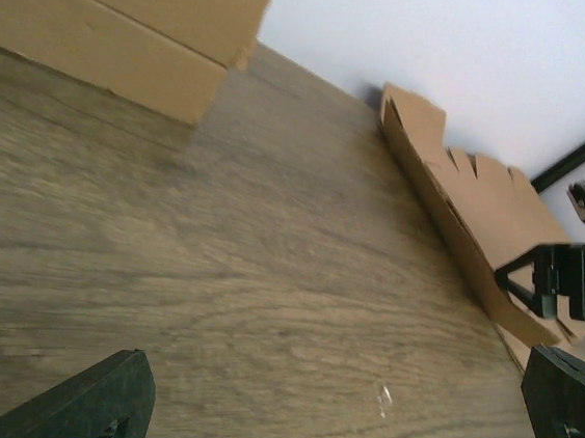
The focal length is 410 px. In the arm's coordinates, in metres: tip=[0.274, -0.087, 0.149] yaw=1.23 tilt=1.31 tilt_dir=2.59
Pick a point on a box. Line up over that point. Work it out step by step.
Box: at (53, 23)
Where the gripper would land: below the image
Offset right in the image: about -0.146 m
Offset up in the image: about 0.229 m
Image right, in the arm's axes = (cos(yaw), sin(yaw)) = (cos(1.23), sin(1.23)) = (0.334, 0.942)
Image up, in the arm's axes = (-sin(yaw), cos(yaw)) = (-0.942, 0.334)
Move = offset right * image right + offset up * image up = -0.146 * (0.334, 0.942) + 0.229 * (-0.942, 0.334) = (-0.264, -0.061) m
Goal = tip + move = (0.274, -0.087) + (-0.264, -0.061) = (0.010, -0.148) m
Distance to move = sqrt((-0.264)^2 + (-0.061)^2) = 0.271 m
Lined up to begin with (within 0.02 m)? 0.271 >= 0.02, so no
